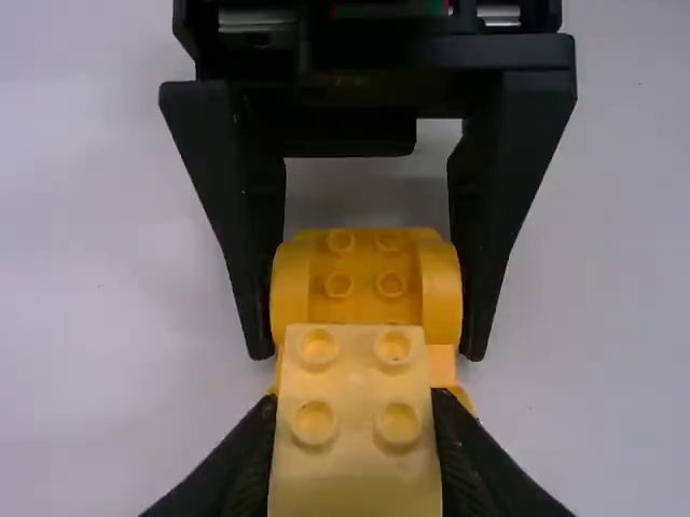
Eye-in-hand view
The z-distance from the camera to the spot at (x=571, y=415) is thirteen centimetres.
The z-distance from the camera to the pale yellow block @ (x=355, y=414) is eight centimetres.
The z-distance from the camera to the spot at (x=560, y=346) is fourteen centimetres.
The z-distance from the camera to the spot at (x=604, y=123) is twenty centimetres.
